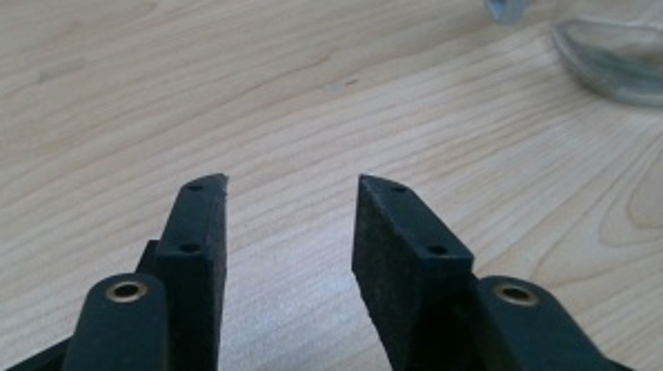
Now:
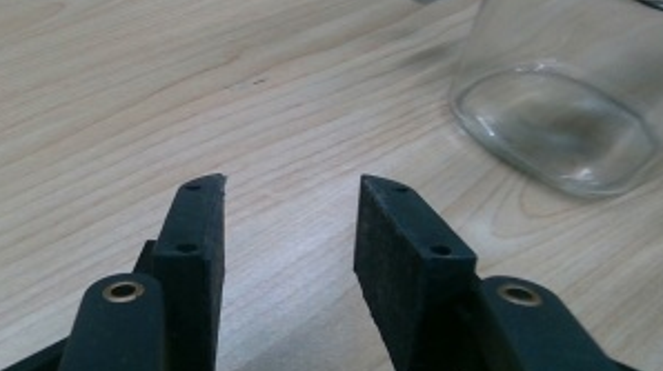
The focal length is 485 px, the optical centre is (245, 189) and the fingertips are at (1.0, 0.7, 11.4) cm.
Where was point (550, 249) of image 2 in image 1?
out of view
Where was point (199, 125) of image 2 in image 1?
[294, 123]
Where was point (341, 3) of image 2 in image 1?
[428, 7]
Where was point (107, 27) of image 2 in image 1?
[199, 27]
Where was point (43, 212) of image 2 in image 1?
[149, 204]
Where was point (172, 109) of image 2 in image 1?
[267, 107]
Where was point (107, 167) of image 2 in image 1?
[208, 161]
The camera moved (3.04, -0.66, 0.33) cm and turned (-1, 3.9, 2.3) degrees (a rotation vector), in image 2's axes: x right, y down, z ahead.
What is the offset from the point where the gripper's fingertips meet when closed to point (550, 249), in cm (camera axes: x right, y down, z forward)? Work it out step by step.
Match in image 1: out of view, so can't triangulate
Estimated depth ~ 21.2 cm
Right of the camera ~ 13.5 cm
Down from the camera ~ 2.7 cm
Offset = (right, down, depth) - fingertips = (13.5, 2.7, 21.2) - (1.0, 0.7, 11.4) = (12.5, 2.0, 9.8) cm
Between the fingers? no
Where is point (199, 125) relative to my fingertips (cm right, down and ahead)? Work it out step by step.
Match in image 1: (294, 123)
Lens distortion: small
With the camera's turn undone = (294, 123) rotated by (1, -3.9, -2.3) degrees = (258, 113)
Parallax in x = 258 - 199 = 59 px
Pixels from centre = 258 - 245 = 13 px
Depth = (focal length * move right - pixels from centre * move ahead) / parallax = (485 * 3.04 - 13 * 0.33) / 59 = (1474.4 - 4.29) / 59 = 1470.11 / 59 = 24.9 cm
Right of the camera = (x - centre x) * depth / focal length = (199 - 245) * 24.9 / 485 = -2.4 cm
Down from the camera = (y - centre y) * depth / focal length = (125 - 189) * 24.9 / 485 = -3.3 cm
Offset = (right, down, depth) - fingertips = (-2.4, -3.3, 24.9) - (1.0, 0.7, 11.4) = (-3.4, -4.0, 13.5) cm
Between the fingers? no
